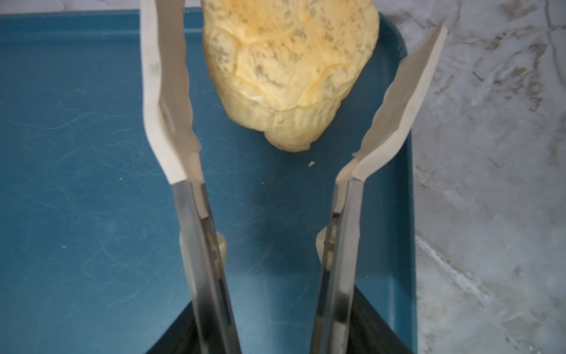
### Distance-wise, which is closer to the fingertips: the flat dark-blue tray at column 76, row 183 or the pale speckled fake bread at column 291, row 70?
the pale speckled fake bread

